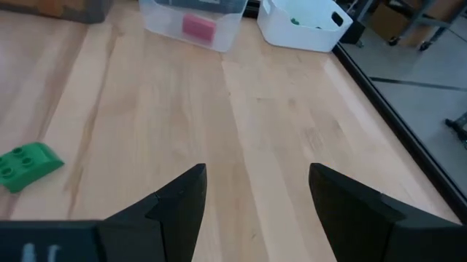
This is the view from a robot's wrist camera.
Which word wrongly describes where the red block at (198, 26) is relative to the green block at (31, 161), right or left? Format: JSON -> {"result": "left"}
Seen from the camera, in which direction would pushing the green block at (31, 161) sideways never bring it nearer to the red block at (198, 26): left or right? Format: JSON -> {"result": "left"}
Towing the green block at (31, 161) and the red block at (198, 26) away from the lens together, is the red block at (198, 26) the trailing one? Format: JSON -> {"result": "no"}
